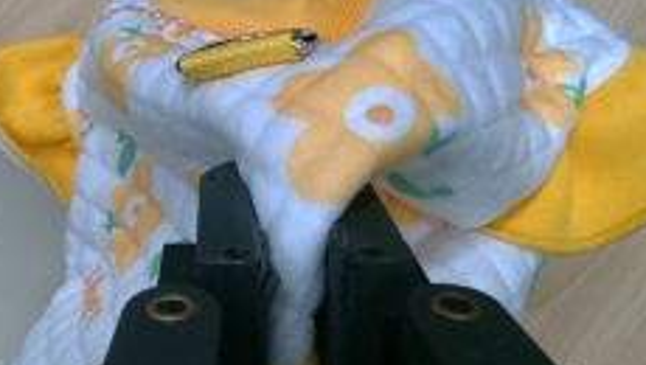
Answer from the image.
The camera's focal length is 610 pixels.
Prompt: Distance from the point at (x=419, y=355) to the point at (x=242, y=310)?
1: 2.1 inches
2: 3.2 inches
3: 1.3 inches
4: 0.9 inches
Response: 4: 0.9 inches

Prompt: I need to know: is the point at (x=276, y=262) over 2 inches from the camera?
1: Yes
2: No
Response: 1: Yes

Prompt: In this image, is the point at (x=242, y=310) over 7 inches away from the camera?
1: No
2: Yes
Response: 1: No

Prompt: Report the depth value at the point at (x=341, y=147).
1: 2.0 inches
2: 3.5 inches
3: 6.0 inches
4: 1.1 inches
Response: 2: 3.5 inches

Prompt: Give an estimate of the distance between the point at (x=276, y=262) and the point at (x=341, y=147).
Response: 0.7 inches

